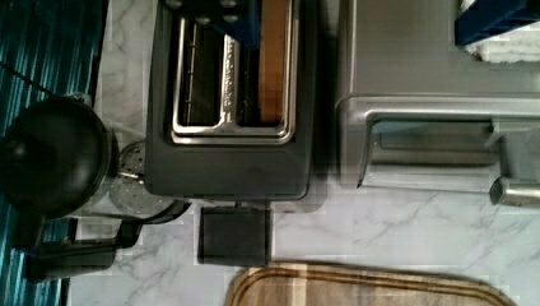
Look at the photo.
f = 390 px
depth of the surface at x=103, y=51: 0.548 meters
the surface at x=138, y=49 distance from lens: 0.539 meters
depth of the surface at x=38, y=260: 0.325 meters
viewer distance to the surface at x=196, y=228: 0.483 meters
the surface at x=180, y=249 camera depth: 0.482 meters
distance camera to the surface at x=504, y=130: 0.245 meters
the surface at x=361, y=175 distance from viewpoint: 0.344 meters
